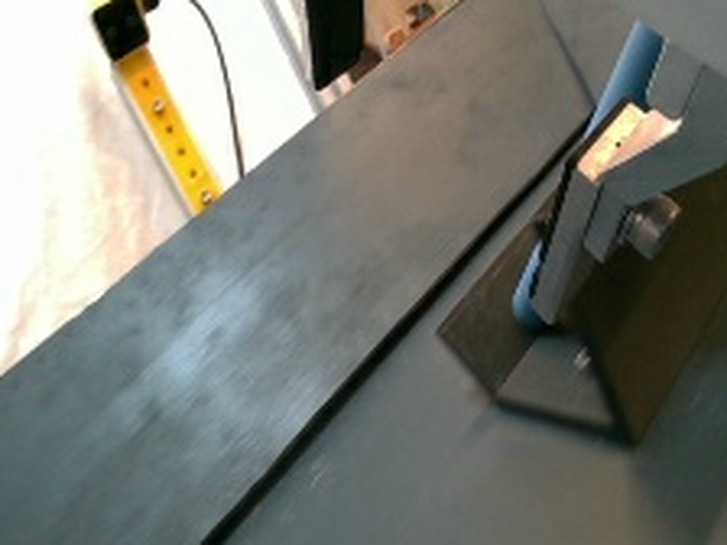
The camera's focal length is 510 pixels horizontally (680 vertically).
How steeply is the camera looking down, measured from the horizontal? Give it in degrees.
12°
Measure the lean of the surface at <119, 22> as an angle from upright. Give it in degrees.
45°
